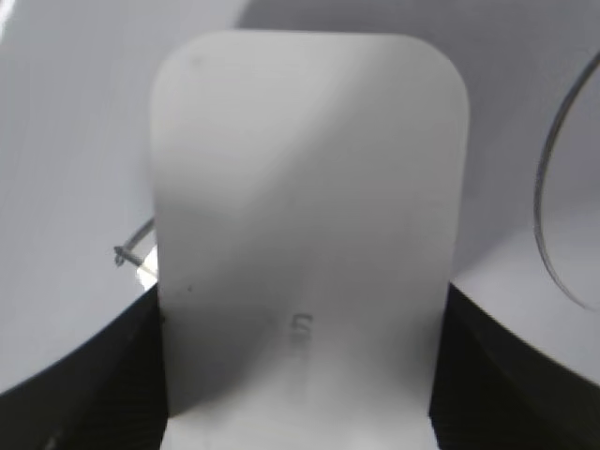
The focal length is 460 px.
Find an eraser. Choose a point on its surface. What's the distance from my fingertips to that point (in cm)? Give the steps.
Where the fingertips would meet: pixel (297, 304), depth ≈ 12.1 cm
Eraser: pixel (305, 234), depth ≈ 9.3 cm
Ahead = object depth − fingertip depth = 9.3 − 12.1 = -2.8 cm
Right of the fingertips ≈ 0.2 cm
Down from the fingertips ≈ -2.0 cm
Straight-line distance = √(ahead² + right² + down²) = √((-2.8)² + 0.2² + (-2.0)²) = 3.4 cm
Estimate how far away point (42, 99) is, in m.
0.144
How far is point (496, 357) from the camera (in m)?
0.080
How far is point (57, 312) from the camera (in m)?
0.170
